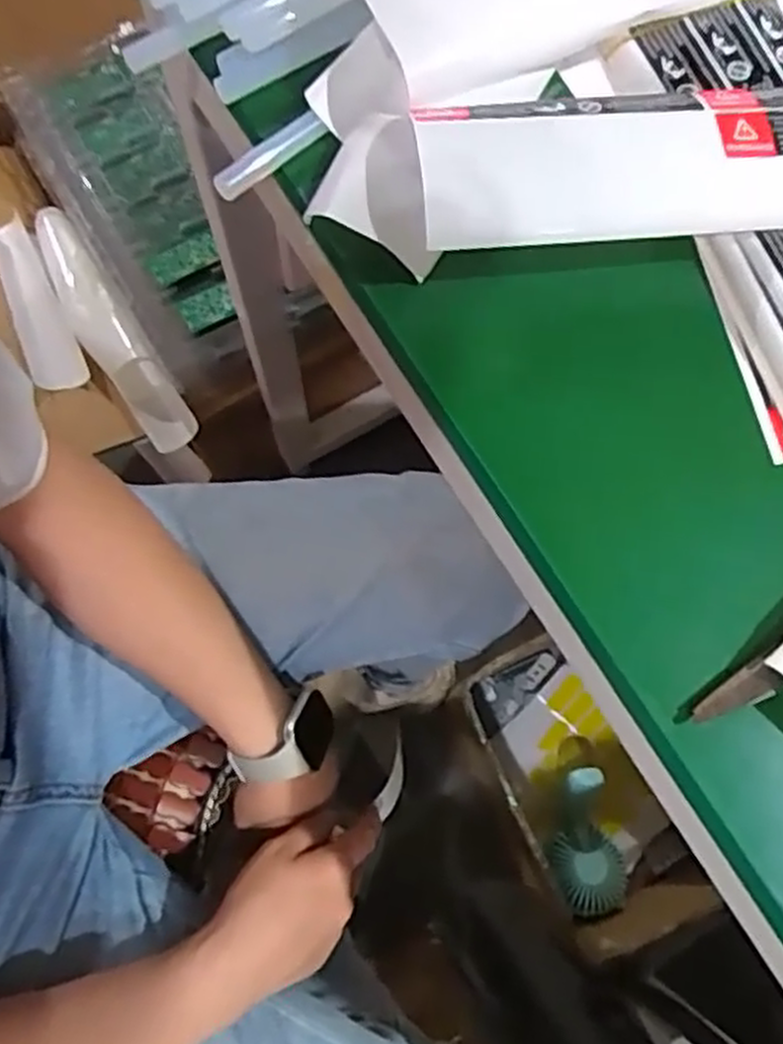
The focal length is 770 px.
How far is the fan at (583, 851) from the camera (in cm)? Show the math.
Endpoints: (568, 771), (602, 916)
Real span ≈ 18.5 cm
Span in pixels = sqrt((602 - 568)^2 + (916 - 771)^2) = 149 px
Distance = focal length * real span / span in pixels = 770 * 18.5 / 149 = 95.6 cm
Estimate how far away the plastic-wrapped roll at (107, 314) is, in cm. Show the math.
Endpoints: (35, 220), (187, 446)
Real span ≈ 31.5 cm
Span in pixels = sqrt((187 - 35)^2 + (446 - 220)^2) = 272 px
Distance = focal length * real span / span in pixels = 770 * 31.5 / 272 = 89.2 cm
